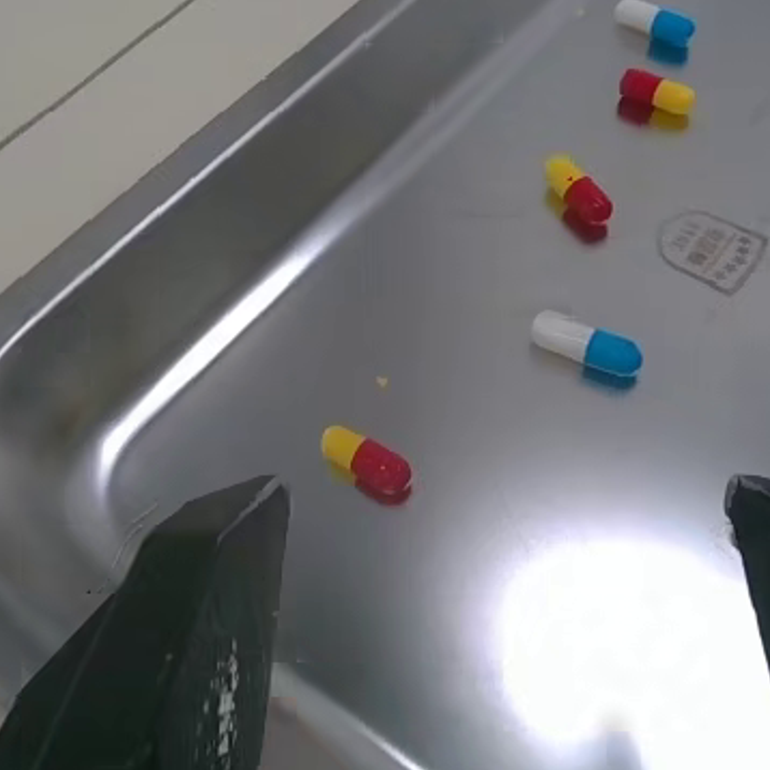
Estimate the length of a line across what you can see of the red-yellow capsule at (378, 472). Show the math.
Physical span ~ 2.0 cm
Opposite edges: (322, 438), (410, 491)
Span in the image = sqrt((410 - 322)**2 + (491 - 438)**2) = 103 px
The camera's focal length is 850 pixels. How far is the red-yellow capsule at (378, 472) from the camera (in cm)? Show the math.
Distance from the camera = focal length * physical span / span in the image = 850 * 2.0 / 103 = 16.5 cm
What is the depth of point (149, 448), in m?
0.168
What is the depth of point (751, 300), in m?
0.182
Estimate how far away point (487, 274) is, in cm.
18.9
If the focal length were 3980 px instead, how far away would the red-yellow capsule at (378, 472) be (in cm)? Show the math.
Distance from the camera = focal length * physical span / span in the image = 3980 * 2.0 / 103 = 77.3 cm
